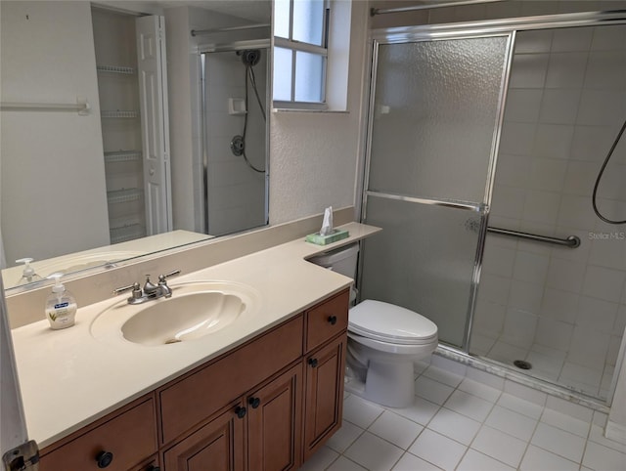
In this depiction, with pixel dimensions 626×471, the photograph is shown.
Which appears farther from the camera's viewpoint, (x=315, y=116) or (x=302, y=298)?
(x=315, y=116)

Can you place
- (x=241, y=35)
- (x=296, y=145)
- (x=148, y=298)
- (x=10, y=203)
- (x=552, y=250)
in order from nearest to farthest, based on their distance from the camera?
1. (x=10, y=203)
2. (x=148, y=298)
3. (x=241, y=35)
4. (x=296, y=145)
5. (x=552, y=250)

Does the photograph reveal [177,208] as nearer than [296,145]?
Yes

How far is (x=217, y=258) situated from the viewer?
1.81 m

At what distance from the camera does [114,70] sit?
137cm

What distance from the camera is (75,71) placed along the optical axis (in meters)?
1.28

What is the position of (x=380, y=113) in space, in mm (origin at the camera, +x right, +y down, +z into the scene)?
(390, -708, 2611)

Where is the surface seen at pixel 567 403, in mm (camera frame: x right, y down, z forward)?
(1271, 837, 2238)

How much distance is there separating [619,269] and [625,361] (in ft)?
2.35

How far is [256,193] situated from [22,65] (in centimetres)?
102

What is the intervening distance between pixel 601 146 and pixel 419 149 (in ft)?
3.30

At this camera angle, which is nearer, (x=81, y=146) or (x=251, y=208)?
(x=81, y=146)

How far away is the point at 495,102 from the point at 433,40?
18.3 inches

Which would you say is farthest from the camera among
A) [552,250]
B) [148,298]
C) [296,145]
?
[552,250]

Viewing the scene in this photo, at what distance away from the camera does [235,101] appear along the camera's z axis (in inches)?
73.0

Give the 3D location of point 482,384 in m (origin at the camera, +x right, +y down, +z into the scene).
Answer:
(0.94, 0.83, 2.49)

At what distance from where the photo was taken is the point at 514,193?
9.18 ft

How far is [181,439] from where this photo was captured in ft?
3.77

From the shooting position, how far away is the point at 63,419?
886 millimetres

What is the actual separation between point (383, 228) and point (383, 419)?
3.62 ft

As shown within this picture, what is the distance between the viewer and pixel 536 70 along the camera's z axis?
2615mm

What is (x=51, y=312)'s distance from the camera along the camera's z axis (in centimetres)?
121

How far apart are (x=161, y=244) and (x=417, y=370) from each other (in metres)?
1.69
